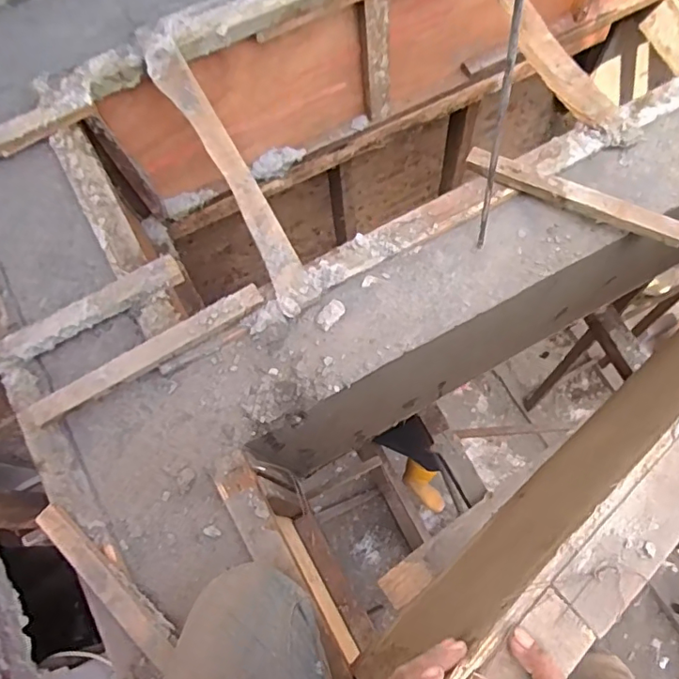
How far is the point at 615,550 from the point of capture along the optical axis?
41.5 centimetres

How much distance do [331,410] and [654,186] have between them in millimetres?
637

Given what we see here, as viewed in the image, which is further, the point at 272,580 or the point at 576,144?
the point at 576,144

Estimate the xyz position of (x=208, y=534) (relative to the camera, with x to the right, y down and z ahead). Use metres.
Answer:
(-0.173, 0.268, 0.722)

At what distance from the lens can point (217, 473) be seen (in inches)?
29.21

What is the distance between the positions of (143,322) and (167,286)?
65 millimetres

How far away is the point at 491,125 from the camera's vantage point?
1.97 metres

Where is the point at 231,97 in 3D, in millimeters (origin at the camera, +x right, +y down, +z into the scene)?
(-203, -472, 1144)

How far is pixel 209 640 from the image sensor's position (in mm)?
532

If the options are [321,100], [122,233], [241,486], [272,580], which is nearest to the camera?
[272,580]

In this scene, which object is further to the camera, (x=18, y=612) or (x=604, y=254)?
(x=18, y=612)

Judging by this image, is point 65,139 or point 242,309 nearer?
point 242,309

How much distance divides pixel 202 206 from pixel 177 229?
8.6cm

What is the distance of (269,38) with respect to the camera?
3.527 feet

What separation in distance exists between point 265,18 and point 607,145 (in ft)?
2.10

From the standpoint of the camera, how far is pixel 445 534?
1.03m

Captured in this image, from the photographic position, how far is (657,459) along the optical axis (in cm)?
45.6

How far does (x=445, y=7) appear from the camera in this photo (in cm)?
126.1

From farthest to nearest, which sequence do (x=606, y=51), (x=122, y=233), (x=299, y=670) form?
(x=606, y=51), (x=122, y=233), (x=299, y=670)

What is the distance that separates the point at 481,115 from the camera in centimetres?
196.7

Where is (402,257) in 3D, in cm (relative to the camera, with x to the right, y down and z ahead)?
(10.4, -12.4, 84.5)

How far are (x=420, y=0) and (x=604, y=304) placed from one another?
79.7 cm

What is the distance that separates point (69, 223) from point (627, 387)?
0.99 metres
